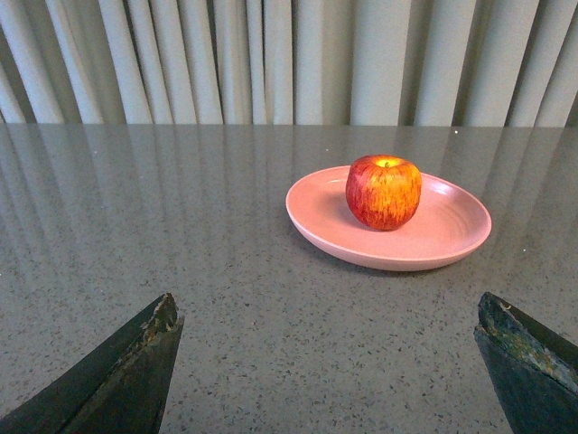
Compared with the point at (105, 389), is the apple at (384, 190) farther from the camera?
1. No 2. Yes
2. Yes

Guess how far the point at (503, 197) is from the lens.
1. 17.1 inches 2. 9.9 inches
1. 17.1 inches

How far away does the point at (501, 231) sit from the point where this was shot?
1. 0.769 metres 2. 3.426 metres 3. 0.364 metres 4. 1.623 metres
3. 0.364 metres

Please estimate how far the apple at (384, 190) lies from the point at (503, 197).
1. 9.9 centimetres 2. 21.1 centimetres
2. 21.1 centimetres

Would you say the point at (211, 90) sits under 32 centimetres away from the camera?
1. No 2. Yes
1. No

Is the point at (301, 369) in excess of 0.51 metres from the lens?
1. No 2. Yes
1. No

